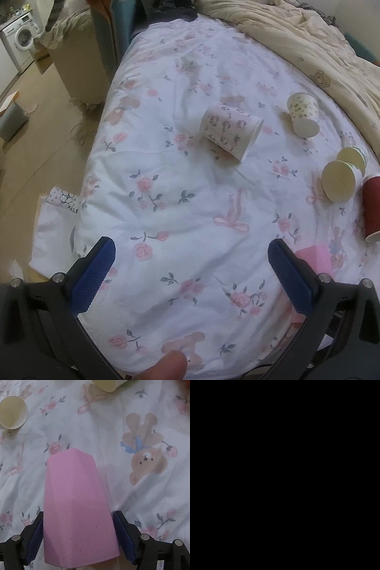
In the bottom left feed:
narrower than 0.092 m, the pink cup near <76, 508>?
Yes
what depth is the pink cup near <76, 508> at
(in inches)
Looks like 3.4 in.
